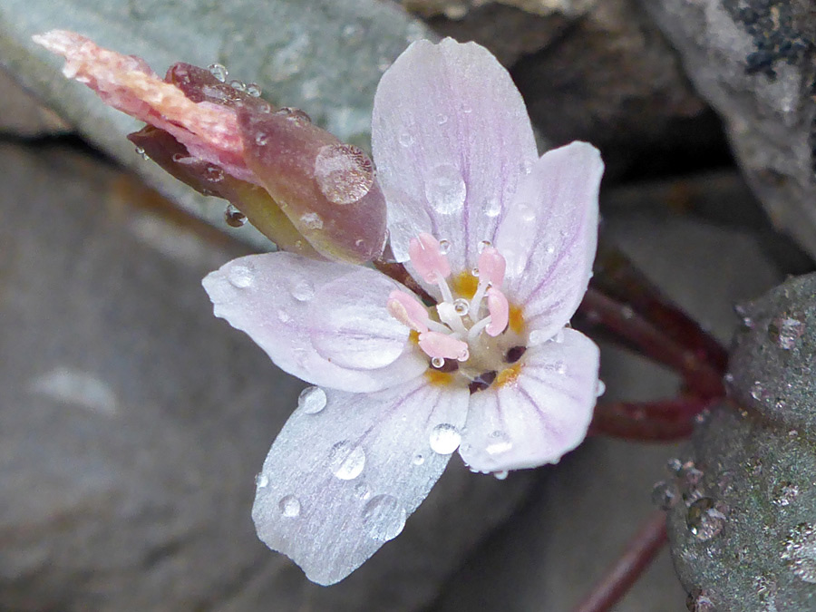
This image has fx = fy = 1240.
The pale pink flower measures 1.3 cm across.
